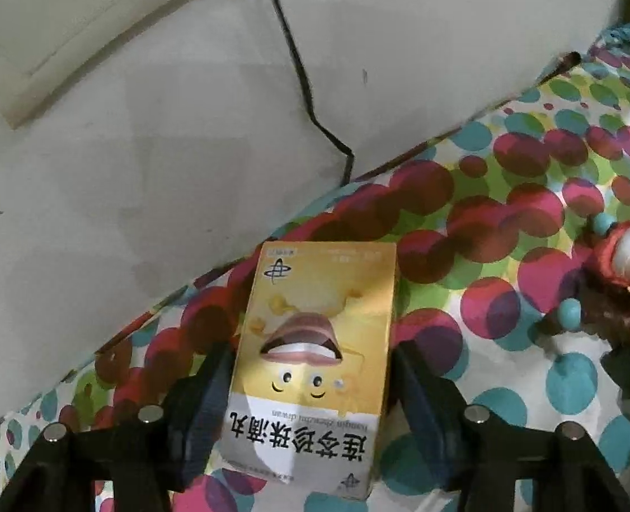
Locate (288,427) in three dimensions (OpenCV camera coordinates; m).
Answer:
(-0.008, 0.053, 0.097)

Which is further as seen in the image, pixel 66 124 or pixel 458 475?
pixel 66 124

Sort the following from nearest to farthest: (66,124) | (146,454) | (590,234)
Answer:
(146,454), (66,124), (590,234)

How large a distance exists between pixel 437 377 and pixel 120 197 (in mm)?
127

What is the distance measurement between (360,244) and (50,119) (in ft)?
0.38

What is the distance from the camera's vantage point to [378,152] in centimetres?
16.5

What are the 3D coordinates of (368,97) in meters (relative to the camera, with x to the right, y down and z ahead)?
(0.023, -0.068, 0.137)

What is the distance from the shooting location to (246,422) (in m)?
0.10

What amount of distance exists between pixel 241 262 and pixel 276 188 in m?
0.04

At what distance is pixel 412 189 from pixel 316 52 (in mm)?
78

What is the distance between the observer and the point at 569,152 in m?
0.14

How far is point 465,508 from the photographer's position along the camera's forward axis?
0.05 m

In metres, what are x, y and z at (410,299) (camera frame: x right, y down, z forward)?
(0.039, 0.017, 0.134)

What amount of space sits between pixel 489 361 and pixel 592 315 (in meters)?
0.04

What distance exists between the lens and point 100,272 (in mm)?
136

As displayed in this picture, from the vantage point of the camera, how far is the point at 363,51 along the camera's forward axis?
11.7 centimetres

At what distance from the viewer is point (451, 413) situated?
0.07m

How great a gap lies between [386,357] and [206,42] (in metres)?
0.11

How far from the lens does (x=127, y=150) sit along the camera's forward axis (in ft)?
0.34

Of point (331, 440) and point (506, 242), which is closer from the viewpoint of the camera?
point (331, 440)

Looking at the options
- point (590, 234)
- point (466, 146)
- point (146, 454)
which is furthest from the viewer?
point (466, 146)

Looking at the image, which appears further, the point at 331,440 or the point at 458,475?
the point at 331,440

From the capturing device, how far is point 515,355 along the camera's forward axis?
111 millimetres
